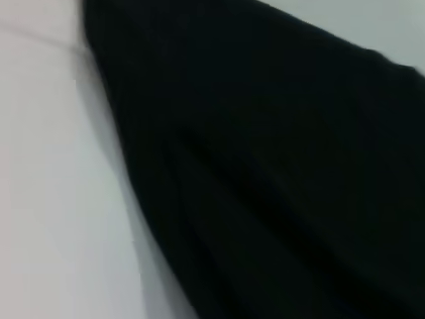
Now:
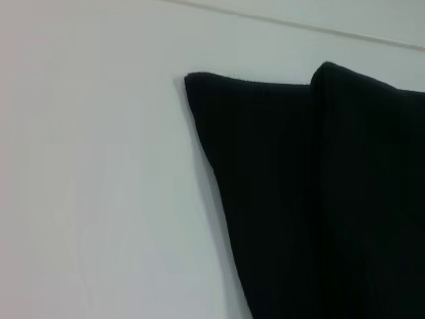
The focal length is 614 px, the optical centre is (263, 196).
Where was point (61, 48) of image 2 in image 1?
out of view
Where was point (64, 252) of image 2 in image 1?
out of view
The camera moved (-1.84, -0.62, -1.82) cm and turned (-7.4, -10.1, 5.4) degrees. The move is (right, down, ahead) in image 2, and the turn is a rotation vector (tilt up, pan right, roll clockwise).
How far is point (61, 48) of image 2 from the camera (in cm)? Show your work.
In image 1: out of view, so can't triangulate
Estimated depth ≈ 27.3 cm
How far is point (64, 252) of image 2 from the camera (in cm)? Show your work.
In image 1: out of view, so can't triangulate
Estimated depth ≈ 21.3 cm
